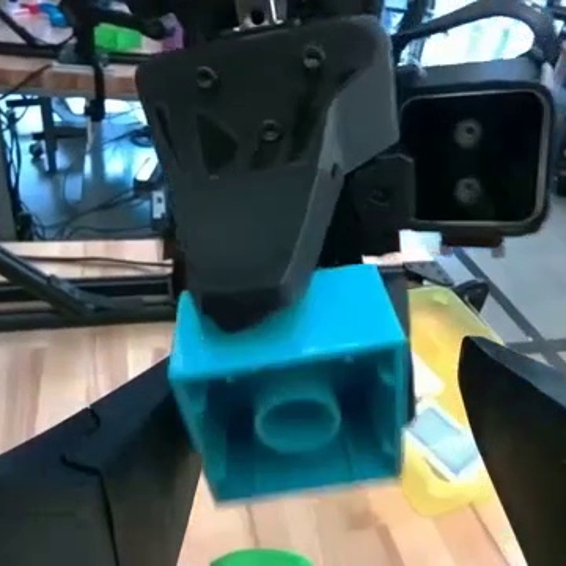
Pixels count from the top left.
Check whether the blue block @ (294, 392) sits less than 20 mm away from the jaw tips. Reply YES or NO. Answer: NO
